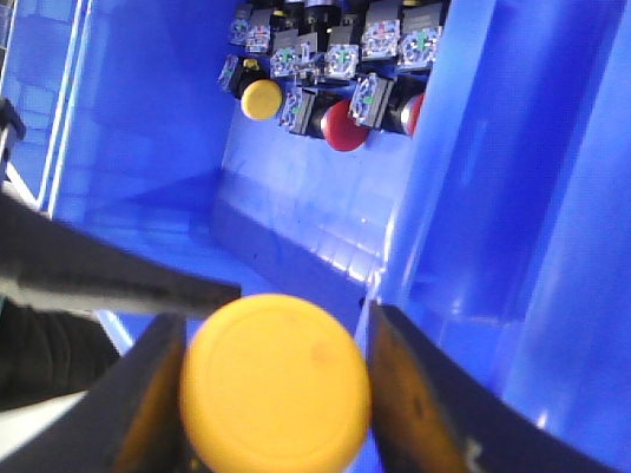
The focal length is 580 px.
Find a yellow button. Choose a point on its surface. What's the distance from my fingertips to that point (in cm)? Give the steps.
Where the fingertips would meet: at (277, 352), depth: about 11.7 cm
Yellow button: at (276, 387), depth: about 10.7 cm
Ahead = object depth - fingertip depth = 10.7 - 11.7 = -1.0 cm
Right of the fingertips: about 0.0 cm
Down from the fingertips: about 0.4 cm
Straight-line distance = sqrt(ahead^2 + right^2 + down^2) = sqrt((-1.0)^2 + 0.0^2 + 0.4^2) = 1.1 cm
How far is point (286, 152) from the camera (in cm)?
48.2
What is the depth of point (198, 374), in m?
0.106
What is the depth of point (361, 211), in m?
0.400
